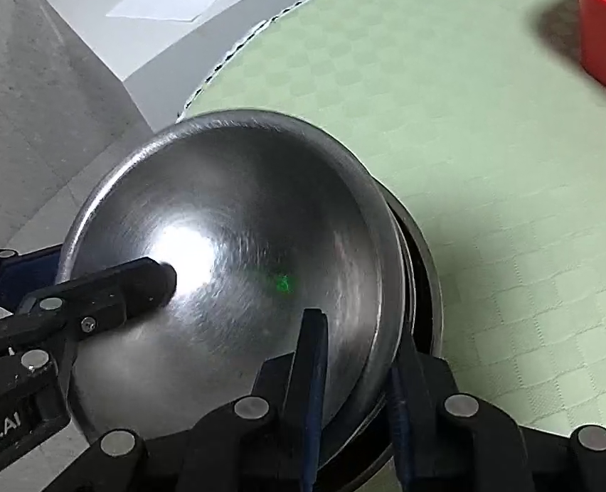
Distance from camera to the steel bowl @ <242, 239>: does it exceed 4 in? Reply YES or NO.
YES
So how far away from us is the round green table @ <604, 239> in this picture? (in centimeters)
Somewhere near 18.5 cm.
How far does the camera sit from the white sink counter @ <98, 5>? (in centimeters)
Roughly 60.6 cm from the viewpoint.
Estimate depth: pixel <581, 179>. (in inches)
Approximately 8.0 in.
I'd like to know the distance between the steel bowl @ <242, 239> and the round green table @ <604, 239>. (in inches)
Straight line: 7.0 in.
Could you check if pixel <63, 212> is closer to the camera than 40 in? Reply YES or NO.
NO
